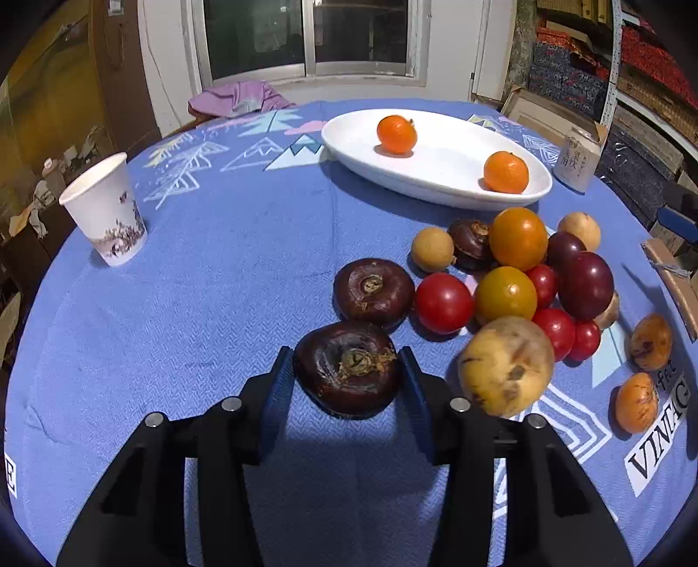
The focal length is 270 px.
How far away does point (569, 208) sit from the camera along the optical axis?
0.23 m

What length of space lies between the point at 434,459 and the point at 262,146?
1.205 ft

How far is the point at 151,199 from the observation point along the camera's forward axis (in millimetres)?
247

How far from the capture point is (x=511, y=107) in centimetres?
103.1

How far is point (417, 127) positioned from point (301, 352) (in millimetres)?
350

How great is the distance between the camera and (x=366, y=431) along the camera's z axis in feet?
0.35

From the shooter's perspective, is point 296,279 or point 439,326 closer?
point 439,326

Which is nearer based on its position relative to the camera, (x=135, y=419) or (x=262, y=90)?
(x=135, y=419)

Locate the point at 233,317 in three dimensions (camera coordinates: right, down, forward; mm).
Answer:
(-64, 17, 145)

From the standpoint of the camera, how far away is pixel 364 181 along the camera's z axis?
0.782 ft

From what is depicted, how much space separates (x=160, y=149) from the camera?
0.36 metres

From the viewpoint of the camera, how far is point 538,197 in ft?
0.56

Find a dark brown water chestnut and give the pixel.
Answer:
(347, 369)

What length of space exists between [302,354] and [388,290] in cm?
5.3

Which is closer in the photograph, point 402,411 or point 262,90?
point 402,411

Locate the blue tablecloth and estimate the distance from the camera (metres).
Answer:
(217, 305), 0.151 metres

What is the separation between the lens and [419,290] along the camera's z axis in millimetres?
132

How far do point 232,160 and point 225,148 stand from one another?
0.06 meters

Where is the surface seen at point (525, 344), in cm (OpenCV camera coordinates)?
(6.8, 2.1, 8.3)
